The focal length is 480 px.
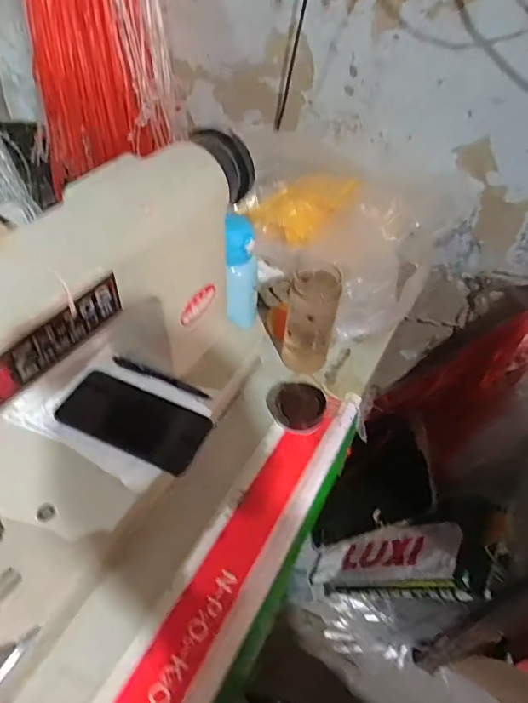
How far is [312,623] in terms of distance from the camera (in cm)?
104.4

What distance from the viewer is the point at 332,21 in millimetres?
765

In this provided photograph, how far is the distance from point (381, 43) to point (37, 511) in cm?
81.8

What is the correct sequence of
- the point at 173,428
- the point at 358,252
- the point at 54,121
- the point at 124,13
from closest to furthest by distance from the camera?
the point at 173,428 < the point at 358,252 < the point at 124,13 < the point at 54,121

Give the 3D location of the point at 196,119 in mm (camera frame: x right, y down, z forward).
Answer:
(-138, -473, 977)

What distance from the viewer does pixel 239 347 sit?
648mm

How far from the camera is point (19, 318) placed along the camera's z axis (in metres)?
0.338

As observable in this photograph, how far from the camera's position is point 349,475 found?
3.531 ft

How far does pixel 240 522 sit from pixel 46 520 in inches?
7.63

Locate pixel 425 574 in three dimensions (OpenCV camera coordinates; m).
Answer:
(0.286, 0.396, 0.849)

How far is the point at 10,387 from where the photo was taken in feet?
1.154

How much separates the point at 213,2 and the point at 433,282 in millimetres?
650

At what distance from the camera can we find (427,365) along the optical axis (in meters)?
1.068

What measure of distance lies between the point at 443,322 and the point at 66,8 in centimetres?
88.6

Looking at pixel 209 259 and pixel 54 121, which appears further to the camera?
pixel 54 121

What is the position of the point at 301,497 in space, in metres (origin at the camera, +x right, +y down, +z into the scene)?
(0.042, 0.164, 0.537)

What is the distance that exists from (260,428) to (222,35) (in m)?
0.726

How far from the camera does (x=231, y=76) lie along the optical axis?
905 millimetres

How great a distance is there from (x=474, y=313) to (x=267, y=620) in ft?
2.562

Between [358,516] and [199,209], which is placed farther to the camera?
[358,516]

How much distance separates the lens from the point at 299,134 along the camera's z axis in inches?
35.51

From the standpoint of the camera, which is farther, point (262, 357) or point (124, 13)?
point (124, 13)

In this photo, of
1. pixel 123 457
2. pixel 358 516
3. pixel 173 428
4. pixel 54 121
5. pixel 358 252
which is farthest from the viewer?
pixel 358 516
